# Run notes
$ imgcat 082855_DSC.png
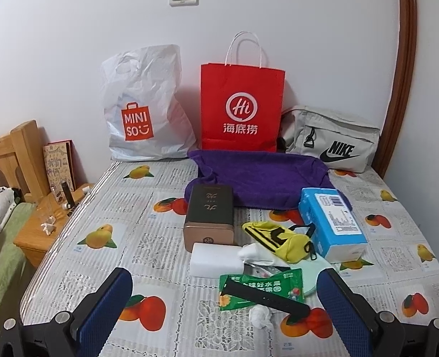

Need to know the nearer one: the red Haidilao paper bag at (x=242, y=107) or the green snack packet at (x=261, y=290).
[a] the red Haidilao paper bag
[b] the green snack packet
b
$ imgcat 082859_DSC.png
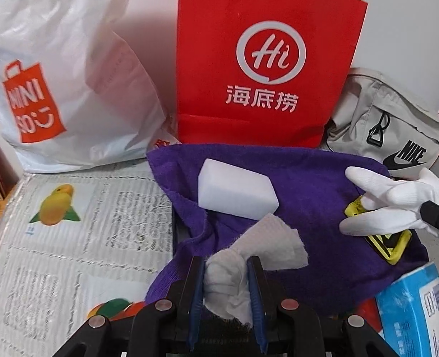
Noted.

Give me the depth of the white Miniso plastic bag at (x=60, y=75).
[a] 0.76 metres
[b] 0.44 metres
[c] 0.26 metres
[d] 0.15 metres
d
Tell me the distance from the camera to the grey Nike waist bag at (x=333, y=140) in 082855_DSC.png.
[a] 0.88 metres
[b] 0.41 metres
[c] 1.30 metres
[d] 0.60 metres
d
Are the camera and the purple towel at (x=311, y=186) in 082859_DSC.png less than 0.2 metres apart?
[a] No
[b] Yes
a
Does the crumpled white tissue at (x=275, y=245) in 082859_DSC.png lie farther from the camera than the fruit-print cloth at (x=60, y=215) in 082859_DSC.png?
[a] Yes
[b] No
b
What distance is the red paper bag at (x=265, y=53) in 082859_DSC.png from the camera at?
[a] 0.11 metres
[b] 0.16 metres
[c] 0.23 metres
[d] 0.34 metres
c
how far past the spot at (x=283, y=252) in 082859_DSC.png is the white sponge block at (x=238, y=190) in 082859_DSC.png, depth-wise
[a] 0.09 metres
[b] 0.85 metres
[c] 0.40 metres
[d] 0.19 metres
a
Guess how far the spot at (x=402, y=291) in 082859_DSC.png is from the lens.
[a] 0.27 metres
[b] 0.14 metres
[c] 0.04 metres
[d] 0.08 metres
b
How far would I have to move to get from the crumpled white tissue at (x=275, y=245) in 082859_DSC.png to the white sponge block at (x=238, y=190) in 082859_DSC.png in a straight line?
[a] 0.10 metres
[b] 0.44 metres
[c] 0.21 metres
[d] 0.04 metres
a
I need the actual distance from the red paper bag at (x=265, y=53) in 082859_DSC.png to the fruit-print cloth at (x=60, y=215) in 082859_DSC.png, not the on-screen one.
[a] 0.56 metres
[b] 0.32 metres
b
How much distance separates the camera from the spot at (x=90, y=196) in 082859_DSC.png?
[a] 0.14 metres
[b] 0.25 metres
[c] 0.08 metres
b
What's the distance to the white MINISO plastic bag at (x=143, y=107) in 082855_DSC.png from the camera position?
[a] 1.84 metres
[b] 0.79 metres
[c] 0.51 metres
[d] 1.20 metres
c
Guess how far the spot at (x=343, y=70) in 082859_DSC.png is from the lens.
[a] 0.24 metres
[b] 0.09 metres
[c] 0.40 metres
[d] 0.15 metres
a
